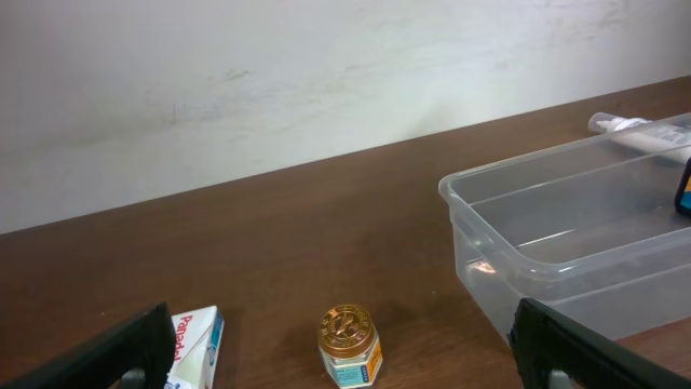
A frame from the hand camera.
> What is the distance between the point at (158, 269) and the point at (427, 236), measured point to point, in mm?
326 millimetres.
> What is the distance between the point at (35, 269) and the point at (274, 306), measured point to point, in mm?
382 millimetres.
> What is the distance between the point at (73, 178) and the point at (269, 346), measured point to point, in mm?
495 millimetres.
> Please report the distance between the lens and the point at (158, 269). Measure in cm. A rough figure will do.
43 centimetres.
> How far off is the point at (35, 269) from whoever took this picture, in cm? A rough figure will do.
48 centimetres.
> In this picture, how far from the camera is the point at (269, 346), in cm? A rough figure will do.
30 centimetres.
